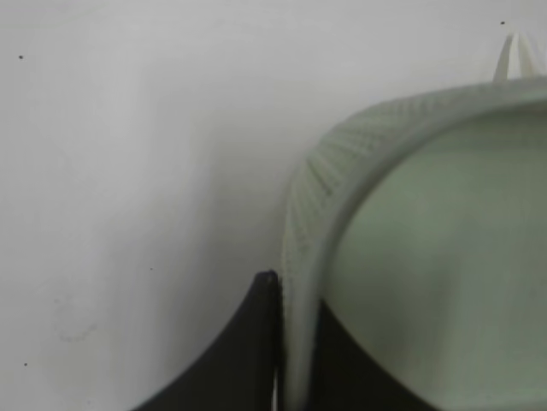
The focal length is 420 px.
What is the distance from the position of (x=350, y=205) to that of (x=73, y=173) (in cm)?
12.8

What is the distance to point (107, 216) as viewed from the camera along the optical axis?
200 millimetres

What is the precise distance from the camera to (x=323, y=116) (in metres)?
0.205

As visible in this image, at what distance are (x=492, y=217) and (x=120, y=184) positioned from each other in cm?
16.3

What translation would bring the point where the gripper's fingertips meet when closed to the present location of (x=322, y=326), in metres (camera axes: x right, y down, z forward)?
(0.008, -0.005, -0.032)

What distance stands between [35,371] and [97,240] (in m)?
0.074

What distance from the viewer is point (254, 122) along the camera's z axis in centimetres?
20.1

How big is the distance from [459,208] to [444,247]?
0.66 inches

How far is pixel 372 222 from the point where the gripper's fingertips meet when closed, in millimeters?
60

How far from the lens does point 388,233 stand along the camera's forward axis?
0.165 m

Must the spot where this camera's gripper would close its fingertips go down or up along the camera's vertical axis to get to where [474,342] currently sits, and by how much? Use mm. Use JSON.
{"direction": "down", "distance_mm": 30}

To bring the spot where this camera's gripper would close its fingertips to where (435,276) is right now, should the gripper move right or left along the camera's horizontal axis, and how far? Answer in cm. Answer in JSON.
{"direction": "right", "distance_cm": 6.2}

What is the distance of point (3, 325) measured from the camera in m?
0.204

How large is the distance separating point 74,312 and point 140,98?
0.357 feet

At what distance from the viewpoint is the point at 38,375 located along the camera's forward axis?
0.210 m

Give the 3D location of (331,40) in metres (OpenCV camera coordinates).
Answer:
(0.026, -0.072, 0.200)

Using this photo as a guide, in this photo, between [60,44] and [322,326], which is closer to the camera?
[322,326]

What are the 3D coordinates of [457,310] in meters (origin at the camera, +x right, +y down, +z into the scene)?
(0.074, 0.048, 0.173)

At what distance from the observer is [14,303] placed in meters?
0.202

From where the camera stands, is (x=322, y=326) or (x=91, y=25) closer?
(x=322, y=326)

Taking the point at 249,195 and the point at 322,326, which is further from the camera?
the point at 249,195

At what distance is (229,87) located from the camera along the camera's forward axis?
0.647 feet

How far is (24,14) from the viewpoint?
181 millimetres

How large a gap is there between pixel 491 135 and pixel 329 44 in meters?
0.083

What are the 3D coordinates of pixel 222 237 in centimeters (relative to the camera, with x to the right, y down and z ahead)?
(-2.7, 2.2, 21.0)
